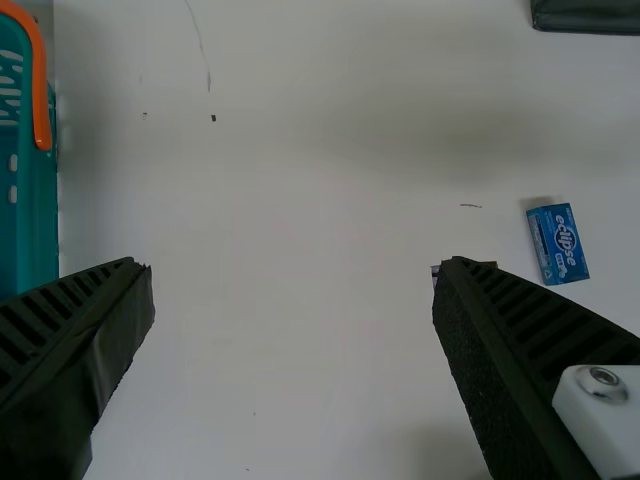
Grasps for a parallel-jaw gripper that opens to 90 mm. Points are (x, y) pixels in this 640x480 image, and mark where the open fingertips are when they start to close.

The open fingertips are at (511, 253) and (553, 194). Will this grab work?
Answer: No

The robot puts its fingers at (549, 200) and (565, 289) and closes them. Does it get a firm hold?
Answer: Yes

